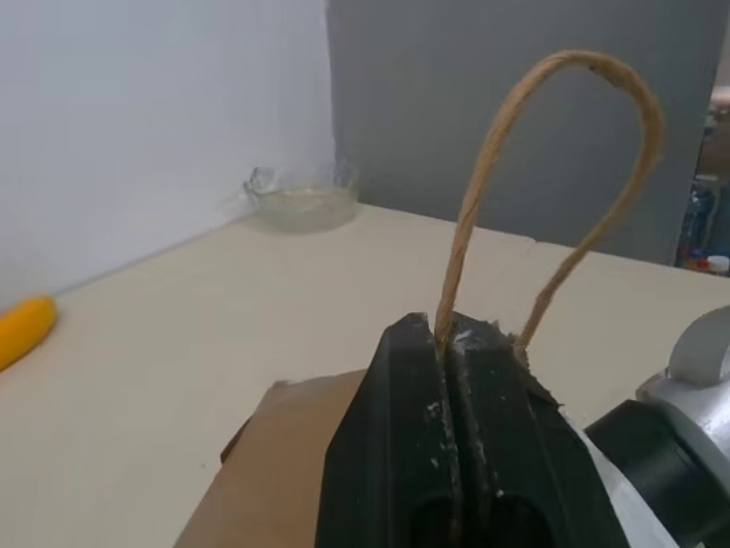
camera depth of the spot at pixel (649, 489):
0.167 m
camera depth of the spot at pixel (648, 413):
0.184 m
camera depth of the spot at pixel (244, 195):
0.811 m
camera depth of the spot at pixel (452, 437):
0.063 m
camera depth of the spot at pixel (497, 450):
0.060 m
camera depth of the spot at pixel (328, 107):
0.907 m
